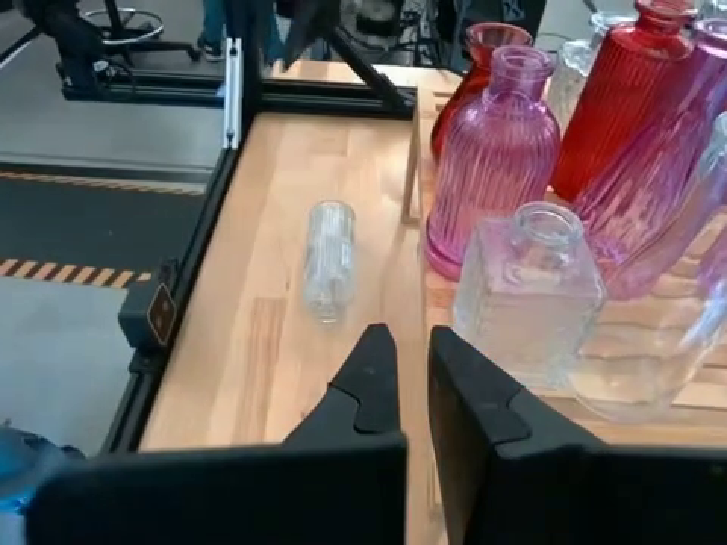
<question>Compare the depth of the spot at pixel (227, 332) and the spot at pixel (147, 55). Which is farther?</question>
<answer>the spot at pixel (147, 55)</answer>
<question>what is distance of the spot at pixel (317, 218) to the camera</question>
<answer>about 58.7 centimeters</answer>
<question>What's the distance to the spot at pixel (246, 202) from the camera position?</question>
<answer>about 60.6 centimeters</answer>
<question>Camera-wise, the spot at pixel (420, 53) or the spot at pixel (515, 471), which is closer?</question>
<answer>the spot at pixel (515, 471)</answer>
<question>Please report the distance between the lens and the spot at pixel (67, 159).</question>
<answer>about 204.8 centimeters</answer>
